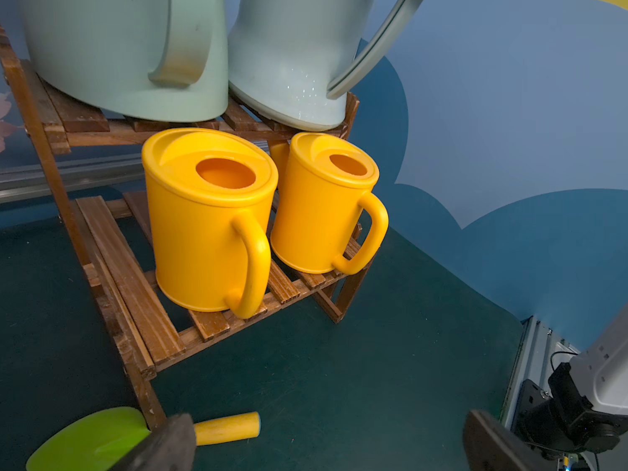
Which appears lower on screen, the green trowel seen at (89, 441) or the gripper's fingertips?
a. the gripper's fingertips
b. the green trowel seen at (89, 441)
b. the green trowel seen at (89, 441)
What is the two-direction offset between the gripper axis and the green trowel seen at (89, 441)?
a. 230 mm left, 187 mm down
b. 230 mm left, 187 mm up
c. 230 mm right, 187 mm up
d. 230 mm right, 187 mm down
a. 230 mm left, 187 mm down
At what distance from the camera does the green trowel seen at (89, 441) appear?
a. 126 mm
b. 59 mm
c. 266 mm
c. 266 mm
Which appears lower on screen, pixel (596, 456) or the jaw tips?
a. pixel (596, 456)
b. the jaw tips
a. pixel (596, 456)
